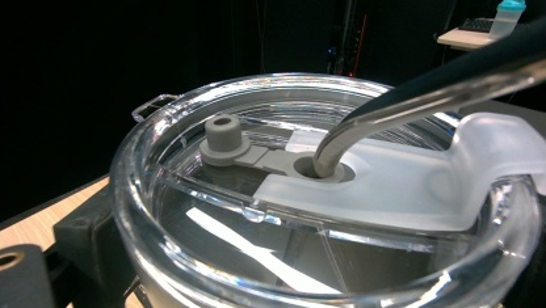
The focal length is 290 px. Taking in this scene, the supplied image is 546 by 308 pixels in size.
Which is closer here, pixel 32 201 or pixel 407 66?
pixel 32 201

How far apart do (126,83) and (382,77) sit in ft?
4.701

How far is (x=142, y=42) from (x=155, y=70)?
13.3cm

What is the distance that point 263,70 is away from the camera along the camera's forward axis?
1.598m

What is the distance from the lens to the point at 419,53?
4.963 ft

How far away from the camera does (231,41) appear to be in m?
1.431

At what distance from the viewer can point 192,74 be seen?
1.492m

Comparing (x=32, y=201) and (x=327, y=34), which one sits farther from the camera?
(x=327, y=34)

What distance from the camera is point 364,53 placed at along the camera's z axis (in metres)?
1.844

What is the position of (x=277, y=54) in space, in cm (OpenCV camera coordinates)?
(2.5, -56.3, 161.0)

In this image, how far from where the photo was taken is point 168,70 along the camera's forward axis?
4.544 feet

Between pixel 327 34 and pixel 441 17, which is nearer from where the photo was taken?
pixel 441 17

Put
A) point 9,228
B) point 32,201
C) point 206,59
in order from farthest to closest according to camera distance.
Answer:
point 206,59, point 32,201, point 9,228

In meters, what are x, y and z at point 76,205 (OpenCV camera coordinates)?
(-0.338, 0.088, 0.485)

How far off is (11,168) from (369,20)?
190.9cm

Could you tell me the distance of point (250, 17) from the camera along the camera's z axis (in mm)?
1430

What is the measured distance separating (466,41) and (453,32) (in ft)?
0.511

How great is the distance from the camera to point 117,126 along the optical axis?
127.8 cm

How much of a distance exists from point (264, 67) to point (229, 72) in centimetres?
20.4

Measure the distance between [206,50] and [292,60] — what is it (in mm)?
499

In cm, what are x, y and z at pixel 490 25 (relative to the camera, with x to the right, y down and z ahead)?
(101.5, -60.2, 133.1)

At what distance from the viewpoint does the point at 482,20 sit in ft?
4.465

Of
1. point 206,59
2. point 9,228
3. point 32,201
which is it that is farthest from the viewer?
point 206,59
